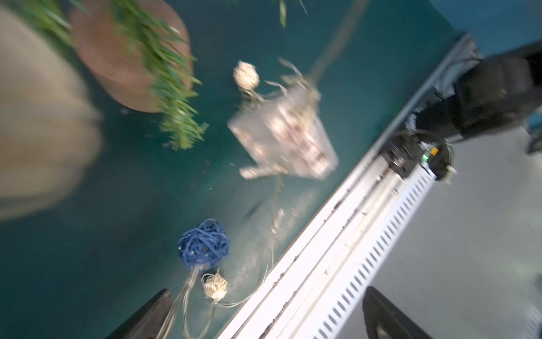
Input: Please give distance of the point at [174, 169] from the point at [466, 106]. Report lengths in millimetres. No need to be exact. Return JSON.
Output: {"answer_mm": 393}
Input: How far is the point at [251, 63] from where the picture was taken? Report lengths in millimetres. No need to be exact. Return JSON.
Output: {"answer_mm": 281}
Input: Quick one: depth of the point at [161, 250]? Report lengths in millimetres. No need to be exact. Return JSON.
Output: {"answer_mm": 220}
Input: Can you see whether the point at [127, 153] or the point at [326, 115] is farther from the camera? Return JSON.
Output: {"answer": "point at [326, 115]"}
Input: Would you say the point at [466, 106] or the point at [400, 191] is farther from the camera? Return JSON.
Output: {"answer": "point at [400, 191]"}
